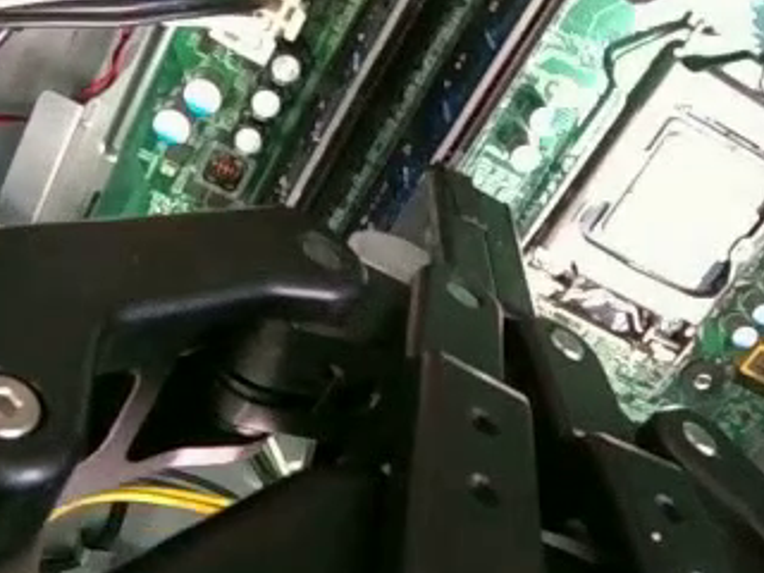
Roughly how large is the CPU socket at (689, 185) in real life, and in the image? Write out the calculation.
Actual size ≈ 5.4 cm
Edge pixels: (615, 292), (753, 95)
Size in the image = √((753 − 615)² + (292 − 95)²) = 241 px
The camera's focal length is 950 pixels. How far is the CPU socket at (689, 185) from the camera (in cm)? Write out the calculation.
Depth = focal length × actual size ÷ size in the image = 950 × 5.4 ÷ 241 = 21.3 cm
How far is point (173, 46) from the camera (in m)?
0.202
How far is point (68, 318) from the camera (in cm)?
8.3
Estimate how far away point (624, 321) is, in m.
0.234
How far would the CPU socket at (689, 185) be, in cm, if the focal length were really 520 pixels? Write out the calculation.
Depth = focal length × actual size ÷ size in the image = 520 × 5.4 ÷ 241 = 11.7 cm
